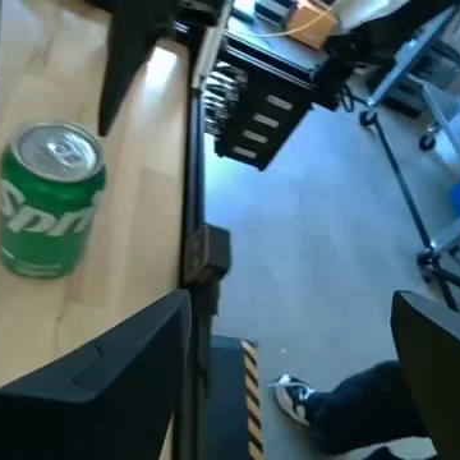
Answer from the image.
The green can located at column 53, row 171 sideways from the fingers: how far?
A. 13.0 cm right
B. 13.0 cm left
B
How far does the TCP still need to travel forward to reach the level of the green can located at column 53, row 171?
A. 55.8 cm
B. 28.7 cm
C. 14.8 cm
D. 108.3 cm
C
